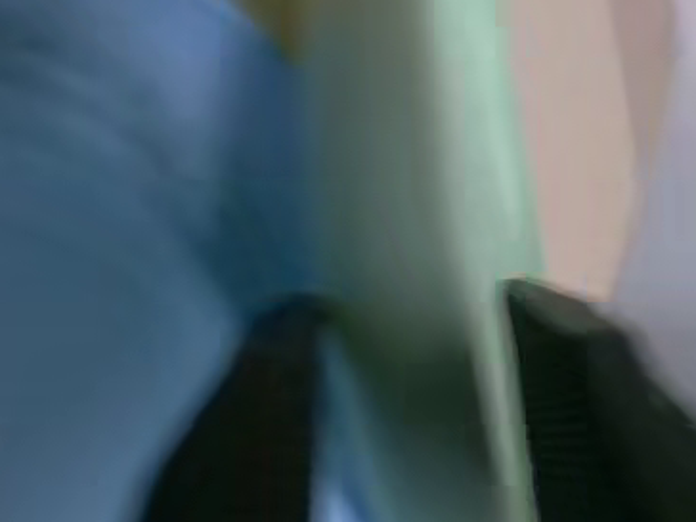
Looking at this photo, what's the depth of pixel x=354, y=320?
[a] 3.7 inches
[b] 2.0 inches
[a]
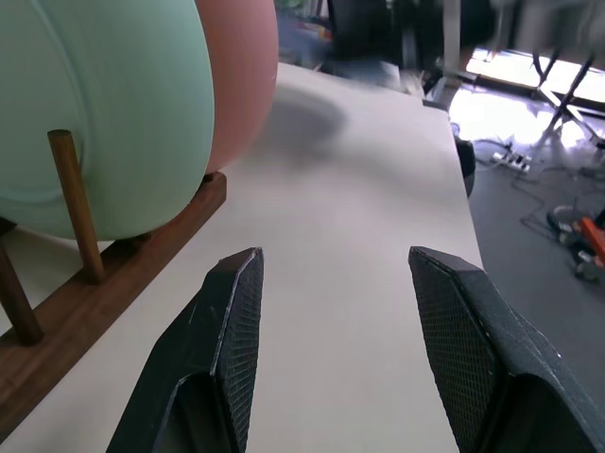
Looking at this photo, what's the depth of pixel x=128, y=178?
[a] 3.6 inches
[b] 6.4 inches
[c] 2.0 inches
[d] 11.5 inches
[b]
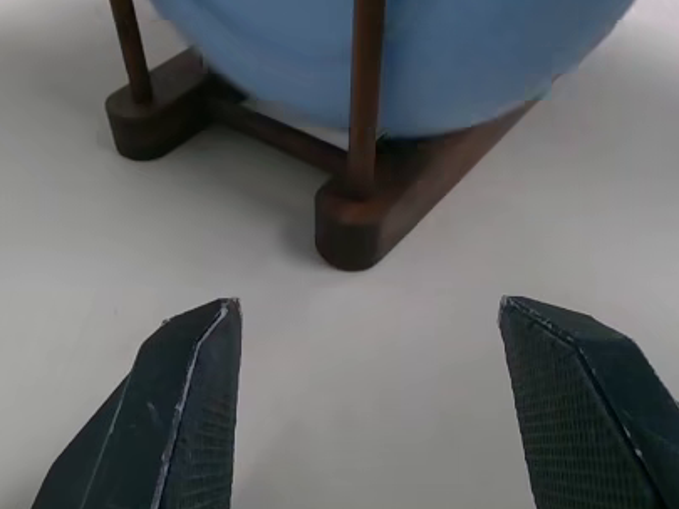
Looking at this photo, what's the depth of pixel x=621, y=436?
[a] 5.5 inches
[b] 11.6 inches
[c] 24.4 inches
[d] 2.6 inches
[d]
